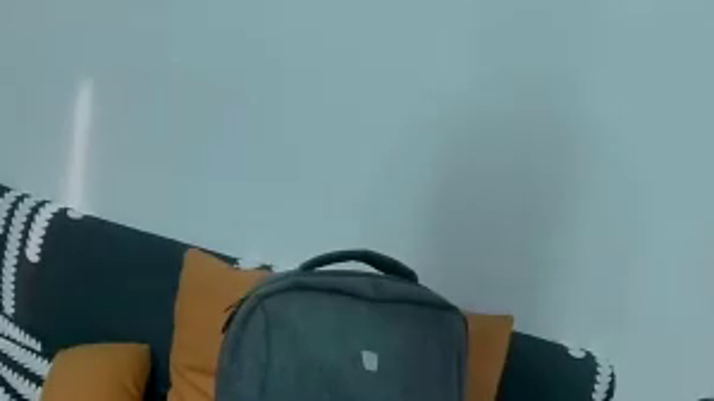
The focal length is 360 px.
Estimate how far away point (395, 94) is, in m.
0.566
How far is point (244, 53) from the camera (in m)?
0.537
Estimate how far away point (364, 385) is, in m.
0.346
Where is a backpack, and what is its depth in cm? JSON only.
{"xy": [328, 354], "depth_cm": 35.2}
